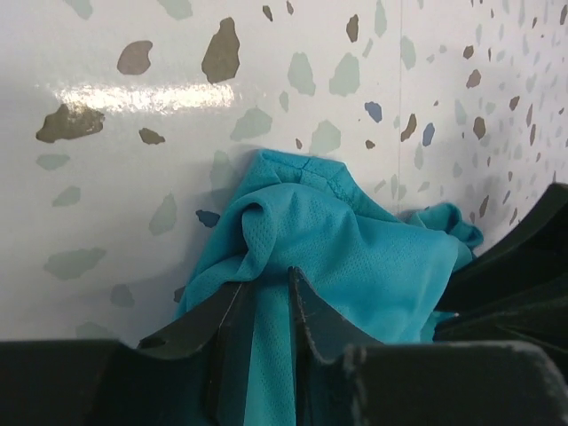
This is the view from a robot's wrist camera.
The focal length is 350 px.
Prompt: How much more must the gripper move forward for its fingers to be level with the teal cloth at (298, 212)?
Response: The teal cloth at (298, 212): 1.6 cm.

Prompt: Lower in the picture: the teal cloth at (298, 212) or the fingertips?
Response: In the picture, the fingertips appear lower than the teal cloth at (298, 212).

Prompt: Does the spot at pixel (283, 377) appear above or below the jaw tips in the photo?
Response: The spot at pixel (283, 377) appears below the jaw tips in the photo.

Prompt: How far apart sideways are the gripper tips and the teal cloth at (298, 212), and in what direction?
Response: Should be 1.2 cm to the right.

